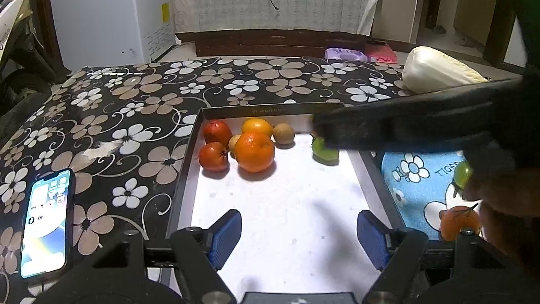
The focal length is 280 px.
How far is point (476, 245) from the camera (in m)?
0.078
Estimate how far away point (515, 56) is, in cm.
206.1
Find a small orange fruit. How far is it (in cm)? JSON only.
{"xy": [255, 149], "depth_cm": 27.1}
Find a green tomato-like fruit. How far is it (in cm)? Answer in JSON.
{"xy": [462, 174], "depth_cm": 26.6}
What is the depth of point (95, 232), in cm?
21.5
